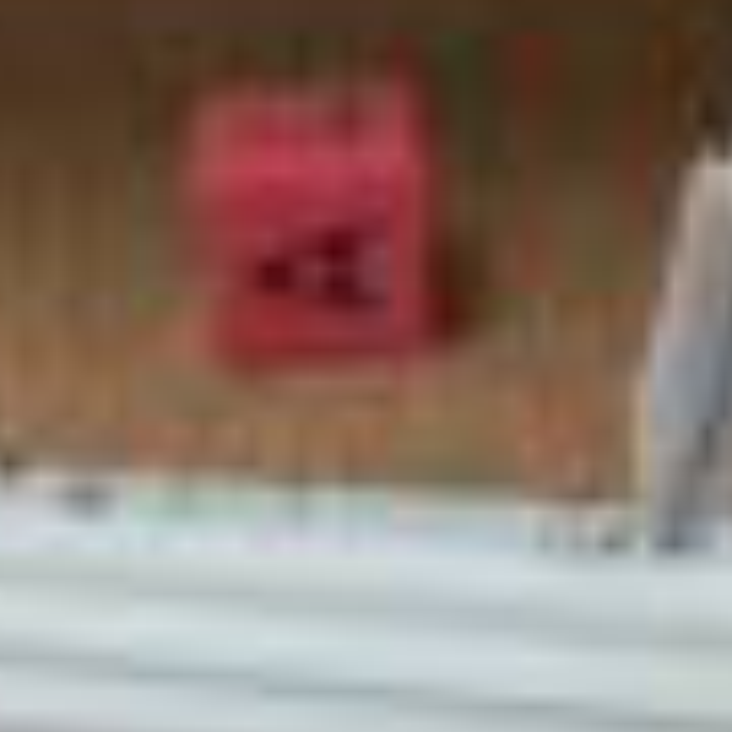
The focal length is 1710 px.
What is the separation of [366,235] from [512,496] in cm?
4.9

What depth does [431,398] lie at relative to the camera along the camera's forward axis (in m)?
0.28

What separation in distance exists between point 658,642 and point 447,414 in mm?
51

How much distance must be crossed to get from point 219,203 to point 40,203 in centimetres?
8.6

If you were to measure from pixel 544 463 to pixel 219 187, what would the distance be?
67 mm

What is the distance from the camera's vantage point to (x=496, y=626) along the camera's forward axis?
0.25 meters

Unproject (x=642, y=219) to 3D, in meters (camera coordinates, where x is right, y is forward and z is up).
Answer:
(0.051, 0.324, 0.027)

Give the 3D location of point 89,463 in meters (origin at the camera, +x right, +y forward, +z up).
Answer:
(-0.043, 0.266, -0.015)

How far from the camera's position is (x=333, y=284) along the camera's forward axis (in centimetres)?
27.9

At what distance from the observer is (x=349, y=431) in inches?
10.63

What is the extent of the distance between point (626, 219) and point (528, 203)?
0.02m

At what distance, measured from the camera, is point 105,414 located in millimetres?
276

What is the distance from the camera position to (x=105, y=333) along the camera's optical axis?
297 mm

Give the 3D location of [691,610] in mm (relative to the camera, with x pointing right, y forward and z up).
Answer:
(48, 251, -36)

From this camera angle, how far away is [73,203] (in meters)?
0.34

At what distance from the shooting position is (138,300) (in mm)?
307

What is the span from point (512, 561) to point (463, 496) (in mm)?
13

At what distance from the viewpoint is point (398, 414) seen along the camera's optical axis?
27.3cm
